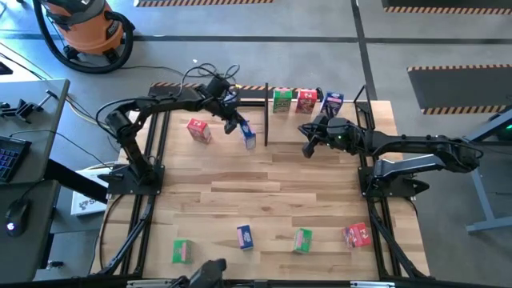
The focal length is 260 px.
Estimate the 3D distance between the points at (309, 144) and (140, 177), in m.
0.611
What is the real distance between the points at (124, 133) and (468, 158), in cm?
93.6
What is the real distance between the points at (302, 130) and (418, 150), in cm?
35.3
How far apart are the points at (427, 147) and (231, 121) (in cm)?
61.6
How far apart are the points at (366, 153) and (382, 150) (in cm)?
4.5
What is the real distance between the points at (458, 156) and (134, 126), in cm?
90.0
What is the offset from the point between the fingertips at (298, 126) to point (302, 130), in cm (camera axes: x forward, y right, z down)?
-2.9, 0.9, 1.3
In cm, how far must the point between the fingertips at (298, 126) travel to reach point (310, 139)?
7.9
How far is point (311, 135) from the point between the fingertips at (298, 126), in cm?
7.9
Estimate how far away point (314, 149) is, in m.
0.859
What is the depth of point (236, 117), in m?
0.979
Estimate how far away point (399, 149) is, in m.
0.732
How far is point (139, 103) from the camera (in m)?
0.721
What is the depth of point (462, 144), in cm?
70.5
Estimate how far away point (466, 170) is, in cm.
69.6
